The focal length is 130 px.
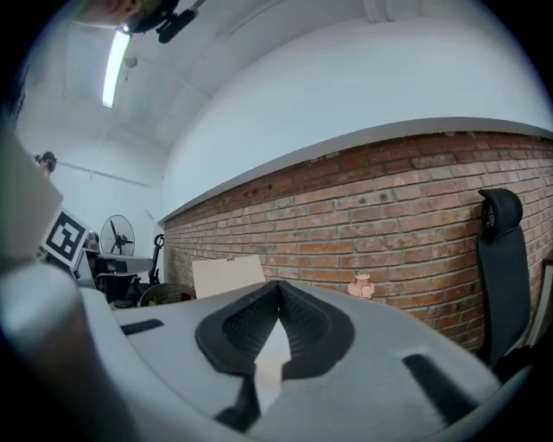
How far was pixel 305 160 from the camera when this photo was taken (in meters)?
0.57

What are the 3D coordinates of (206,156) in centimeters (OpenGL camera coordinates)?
(-61.6, 51.2, -96.4)

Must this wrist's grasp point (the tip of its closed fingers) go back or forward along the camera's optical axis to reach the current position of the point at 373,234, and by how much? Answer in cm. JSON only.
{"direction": "forward", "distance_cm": 31.7}

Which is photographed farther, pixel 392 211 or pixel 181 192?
pixel 181 192

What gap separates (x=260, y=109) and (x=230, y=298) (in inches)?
37.65

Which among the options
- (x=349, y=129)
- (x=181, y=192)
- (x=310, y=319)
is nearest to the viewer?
(x=310, y=319)

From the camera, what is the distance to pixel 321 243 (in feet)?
1.73

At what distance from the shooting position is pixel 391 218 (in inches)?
15.53

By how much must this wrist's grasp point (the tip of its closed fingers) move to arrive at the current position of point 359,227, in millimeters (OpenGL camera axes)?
(317, 11, -351)

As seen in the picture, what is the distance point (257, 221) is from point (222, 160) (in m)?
0.49

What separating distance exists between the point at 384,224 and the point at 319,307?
50.6cm

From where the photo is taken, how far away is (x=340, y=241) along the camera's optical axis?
48.9cm

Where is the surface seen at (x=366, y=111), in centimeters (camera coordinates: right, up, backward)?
(32.9, 39.5, -35.1)

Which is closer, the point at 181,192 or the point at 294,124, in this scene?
the point at 294,124

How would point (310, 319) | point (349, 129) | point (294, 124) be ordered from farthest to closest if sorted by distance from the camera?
point (294, 124)
point (349, 129)
point (310, 319)

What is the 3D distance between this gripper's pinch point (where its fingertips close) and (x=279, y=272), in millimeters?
551

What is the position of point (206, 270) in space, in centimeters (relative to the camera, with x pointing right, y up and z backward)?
(-22.6, -16.9, -35.8)

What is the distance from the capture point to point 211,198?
106.3 cm

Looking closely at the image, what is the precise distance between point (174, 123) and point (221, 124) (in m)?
1.84

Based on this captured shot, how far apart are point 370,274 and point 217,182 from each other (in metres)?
0.95

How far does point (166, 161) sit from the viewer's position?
2.19 metres

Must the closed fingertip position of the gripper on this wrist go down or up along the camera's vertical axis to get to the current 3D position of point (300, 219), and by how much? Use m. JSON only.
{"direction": "up", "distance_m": 0.039}

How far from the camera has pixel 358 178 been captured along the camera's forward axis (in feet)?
1.58

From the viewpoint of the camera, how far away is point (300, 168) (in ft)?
2.09

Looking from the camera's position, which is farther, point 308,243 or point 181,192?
point 181,192

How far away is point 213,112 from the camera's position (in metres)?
1.15

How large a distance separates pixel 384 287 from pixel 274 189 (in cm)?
67.9
